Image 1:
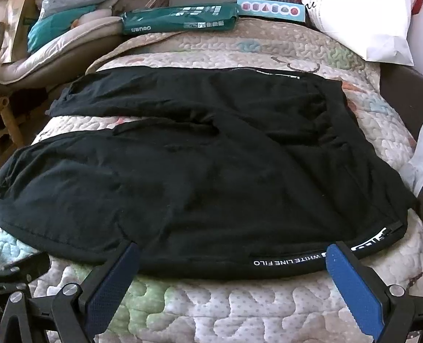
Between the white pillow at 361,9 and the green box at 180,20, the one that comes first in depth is the white pillow.
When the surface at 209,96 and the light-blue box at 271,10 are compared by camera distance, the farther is the light-blue box at 271,10.
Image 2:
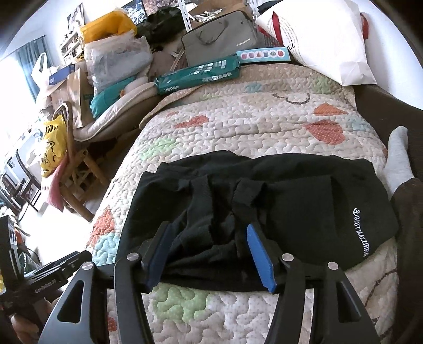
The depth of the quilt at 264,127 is 0.307 m.
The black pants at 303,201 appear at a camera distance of 0.173 m.
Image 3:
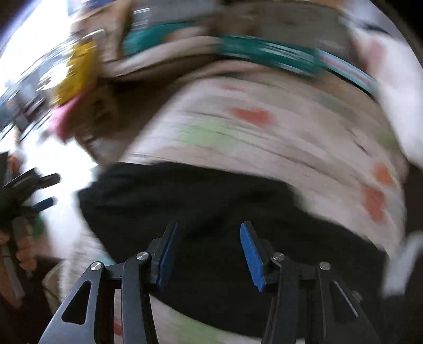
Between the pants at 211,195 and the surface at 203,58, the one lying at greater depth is the surface at 203,58.
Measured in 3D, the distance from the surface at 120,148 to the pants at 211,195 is 0.740 m.
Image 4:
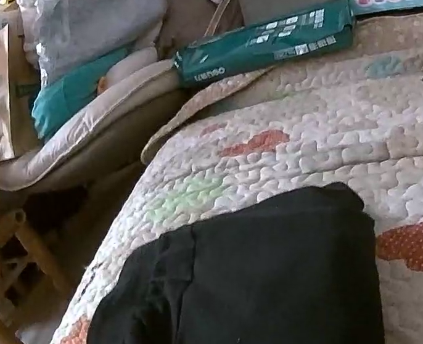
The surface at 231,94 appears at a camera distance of 0.654 m.
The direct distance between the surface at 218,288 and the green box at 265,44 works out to 0.488 m.
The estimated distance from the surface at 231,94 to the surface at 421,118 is 0.341 m.
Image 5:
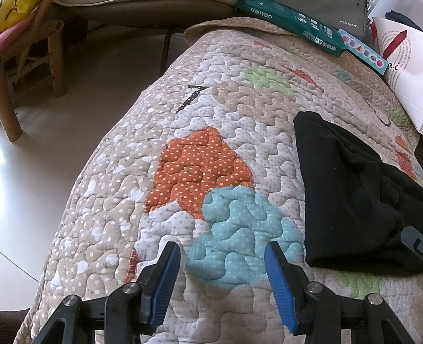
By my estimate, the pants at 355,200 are 0.191 m from the camera.
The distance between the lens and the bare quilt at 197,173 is 0.174 m.
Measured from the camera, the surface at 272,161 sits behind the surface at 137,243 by 0.070 m.
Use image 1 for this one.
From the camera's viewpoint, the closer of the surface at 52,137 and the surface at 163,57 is the surface at 52,137.
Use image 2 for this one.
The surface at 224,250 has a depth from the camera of 0.147 m.
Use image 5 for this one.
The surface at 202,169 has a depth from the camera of 0.179 m.
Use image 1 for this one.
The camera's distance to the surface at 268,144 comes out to 0.223 m.
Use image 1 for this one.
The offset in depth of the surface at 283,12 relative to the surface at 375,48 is 0.145 m.
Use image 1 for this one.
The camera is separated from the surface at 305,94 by 0.294 m.
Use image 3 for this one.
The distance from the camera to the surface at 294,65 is 0.304 m.
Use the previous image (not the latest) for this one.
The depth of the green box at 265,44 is 0.612 m.
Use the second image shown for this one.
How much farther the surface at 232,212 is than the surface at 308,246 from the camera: 0.047 m.
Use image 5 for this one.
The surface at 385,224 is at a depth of 0.153 m.
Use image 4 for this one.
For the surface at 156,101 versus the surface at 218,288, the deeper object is the surface at 156,101.
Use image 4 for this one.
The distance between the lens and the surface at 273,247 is 0.226 m.
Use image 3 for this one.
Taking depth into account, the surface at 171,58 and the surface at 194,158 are 0.370 m apart.
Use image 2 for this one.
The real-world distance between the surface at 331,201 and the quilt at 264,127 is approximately 0.208 m.
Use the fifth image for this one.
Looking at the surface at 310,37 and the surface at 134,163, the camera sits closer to the surface at 134,163.
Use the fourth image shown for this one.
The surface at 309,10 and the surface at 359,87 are 0.224 m apart.
